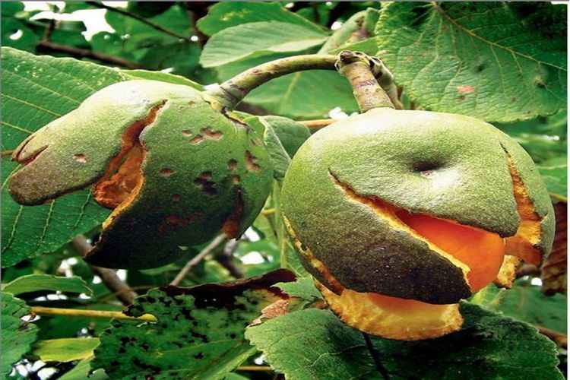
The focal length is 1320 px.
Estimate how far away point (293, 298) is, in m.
0.37
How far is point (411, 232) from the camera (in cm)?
30.8
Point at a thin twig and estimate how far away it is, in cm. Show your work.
Position in the image: (88, 314)
Edges: (30, 309), (155, 318)
Apparent size = √((155 − 30)² + (318 − 309)²) = 125 px
Real size ≈ 4.1 cm
Depth = focal length × real size / apparent size = 1320 × 4.1 / 125 = 43.3 cm
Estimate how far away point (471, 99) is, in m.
0.42
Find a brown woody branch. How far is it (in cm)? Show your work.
Position in the image: (106, 273)
Edges: (74, 238), (131, 303)
Apparent size = √((131 − 74)² + (303 − 238)²) = 86 px
Real size ≈ 3.7 cm
Depth = focal length × real size / apparent size = 1320 × 3.7 / 86 = 56.8 cm
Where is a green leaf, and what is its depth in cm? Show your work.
Position in the image: (258, 41)
Edges: (203, 52), (321, 32)
Apparent size = √((321 − 203)² + (52 − 32)²) = 120 px
Real size ≈ 4.5 cm
Depth = focal length × real size / apparent size = 1320 × 4.5 / 120 = 49.5 cm
